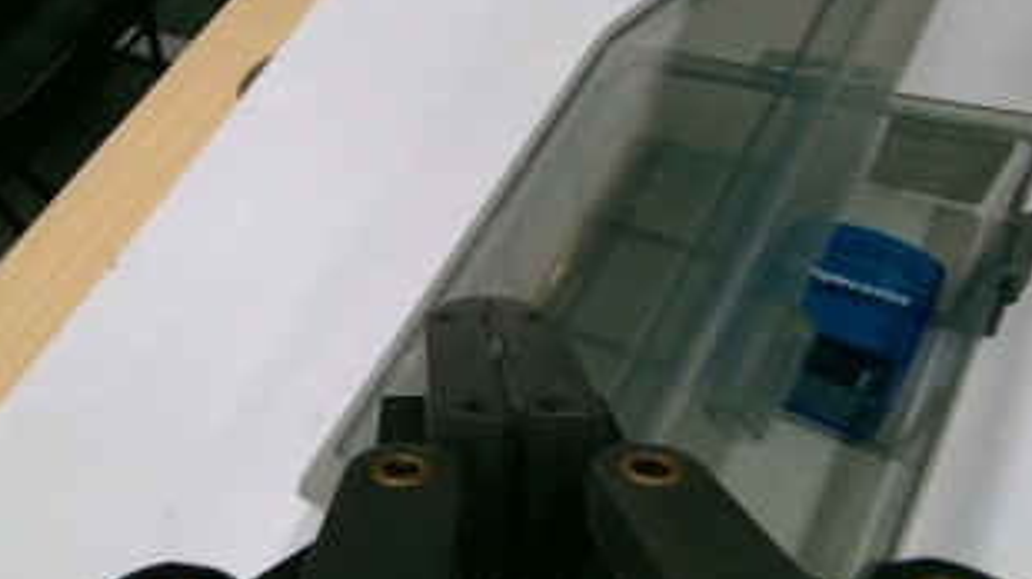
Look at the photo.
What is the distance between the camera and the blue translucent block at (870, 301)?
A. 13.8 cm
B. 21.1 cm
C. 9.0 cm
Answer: B
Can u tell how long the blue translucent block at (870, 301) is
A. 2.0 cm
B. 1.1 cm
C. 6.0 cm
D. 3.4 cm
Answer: C
